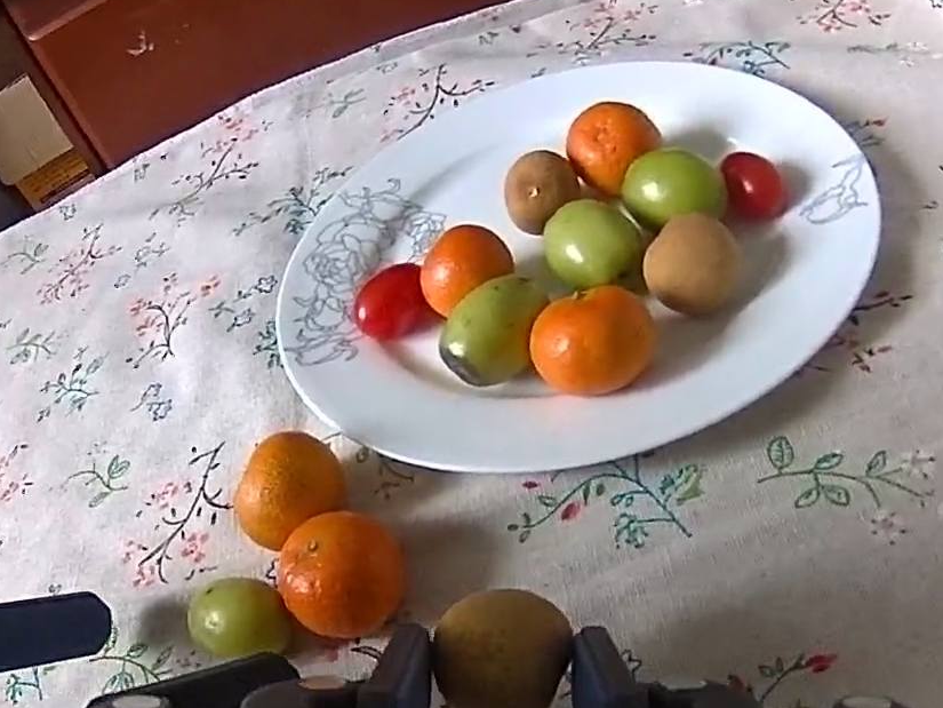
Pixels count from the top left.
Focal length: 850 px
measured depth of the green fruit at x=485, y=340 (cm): 23.5
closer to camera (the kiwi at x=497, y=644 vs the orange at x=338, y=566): kiwi
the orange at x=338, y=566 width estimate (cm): 3.3
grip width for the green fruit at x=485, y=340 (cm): 2.4
